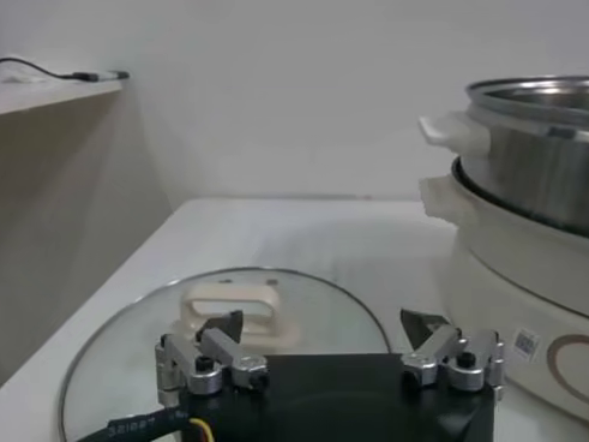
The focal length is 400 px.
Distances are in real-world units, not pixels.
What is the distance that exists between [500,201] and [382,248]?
28.1cm

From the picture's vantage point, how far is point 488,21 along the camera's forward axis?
1.934ft

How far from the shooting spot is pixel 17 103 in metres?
0.487

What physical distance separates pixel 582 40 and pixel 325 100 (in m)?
0.390

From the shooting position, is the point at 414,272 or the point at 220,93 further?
the point at 220,93

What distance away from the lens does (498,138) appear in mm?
289

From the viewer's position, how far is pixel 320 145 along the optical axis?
0.705 metres

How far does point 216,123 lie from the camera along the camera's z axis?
71.5cm

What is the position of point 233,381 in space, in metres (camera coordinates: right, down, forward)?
(-0.025, 0.066, 0.162)

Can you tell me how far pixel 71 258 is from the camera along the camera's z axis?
2.896 feet

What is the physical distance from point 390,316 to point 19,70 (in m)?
0.718

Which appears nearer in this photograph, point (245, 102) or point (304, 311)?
point (304, 311)

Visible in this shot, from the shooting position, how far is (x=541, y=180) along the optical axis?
0.853ft

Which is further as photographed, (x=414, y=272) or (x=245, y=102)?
(x=245, y=102)

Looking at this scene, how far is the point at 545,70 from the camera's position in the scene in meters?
0.604

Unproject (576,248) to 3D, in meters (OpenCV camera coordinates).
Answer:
(0.181, 0.017, 0.250)

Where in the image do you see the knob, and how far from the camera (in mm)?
(229, 292), 354 mm

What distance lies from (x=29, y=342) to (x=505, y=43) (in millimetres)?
1236
